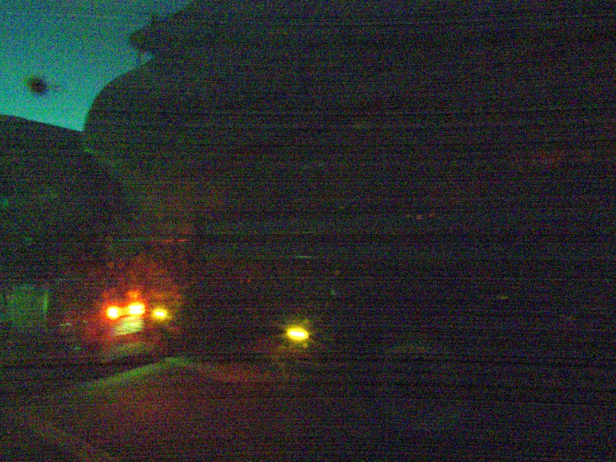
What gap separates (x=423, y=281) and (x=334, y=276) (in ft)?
2.53

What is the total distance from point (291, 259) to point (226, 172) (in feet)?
3.41

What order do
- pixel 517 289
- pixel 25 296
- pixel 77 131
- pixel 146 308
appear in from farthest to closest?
pixel 77 131
pixel 25 296
pixel 146 308
pixel 517 289

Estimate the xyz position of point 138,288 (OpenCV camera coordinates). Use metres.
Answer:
(-1.85, 0.60, 4.21)

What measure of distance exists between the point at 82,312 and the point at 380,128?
4.00 metres

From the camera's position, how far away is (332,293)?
3.29m

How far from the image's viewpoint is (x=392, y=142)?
2.46 meters

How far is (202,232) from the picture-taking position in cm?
426

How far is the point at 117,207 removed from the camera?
24.3 feet

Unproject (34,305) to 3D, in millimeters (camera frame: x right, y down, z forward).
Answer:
(-3660, 961, 5201)

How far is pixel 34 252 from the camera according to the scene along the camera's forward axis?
6.22 metres

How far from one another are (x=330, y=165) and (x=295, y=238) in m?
0.59

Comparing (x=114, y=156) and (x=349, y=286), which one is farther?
(x=114, y=156)

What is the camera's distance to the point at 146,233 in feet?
17.0

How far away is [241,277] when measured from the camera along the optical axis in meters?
3.60

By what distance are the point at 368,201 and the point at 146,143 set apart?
2486 mm

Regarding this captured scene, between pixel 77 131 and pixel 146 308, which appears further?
pixel 77 131

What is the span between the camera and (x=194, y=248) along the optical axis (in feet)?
14.2

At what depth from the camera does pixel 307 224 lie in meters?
2.89

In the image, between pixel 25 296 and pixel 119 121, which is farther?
pixel 25 296

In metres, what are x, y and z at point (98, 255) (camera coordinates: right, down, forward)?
(-3.88, 0.43, 7.16)

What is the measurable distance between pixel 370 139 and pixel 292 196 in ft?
2.74

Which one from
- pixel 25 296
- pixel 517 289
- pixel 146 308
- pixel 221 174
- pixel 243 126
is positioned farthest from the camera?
pixel 25 296
